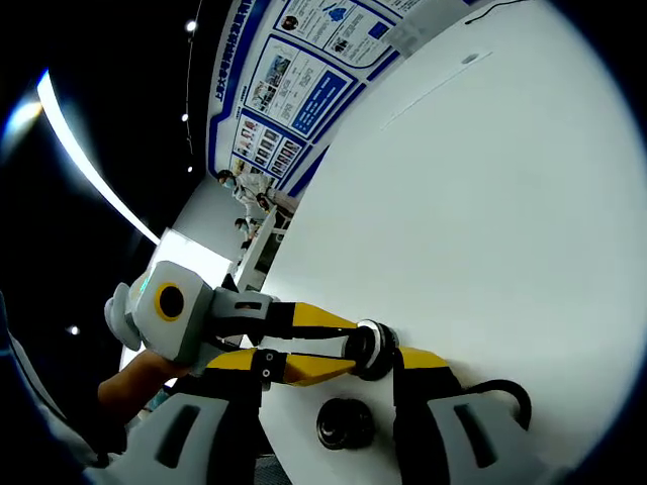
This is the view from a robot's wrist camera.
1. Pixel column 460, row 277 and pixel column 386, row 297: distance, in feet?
0.2 ft
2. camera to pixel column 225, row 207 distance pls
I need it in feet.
13.1 ft
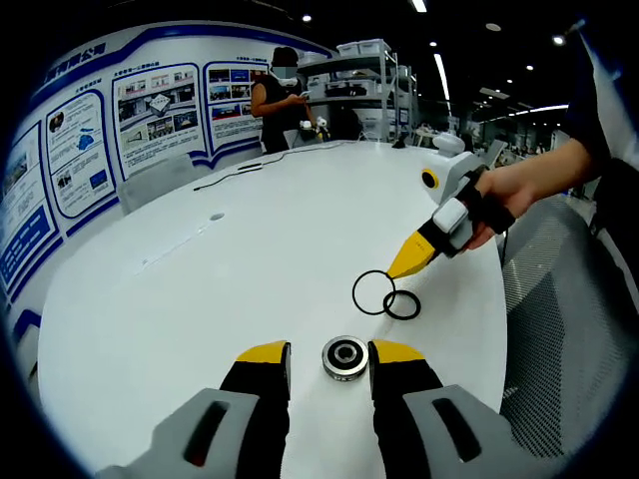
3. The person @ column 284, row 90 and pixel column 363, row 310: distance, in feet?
5.6 ft
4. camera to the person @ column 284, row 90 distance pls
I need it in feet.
4.3 ft
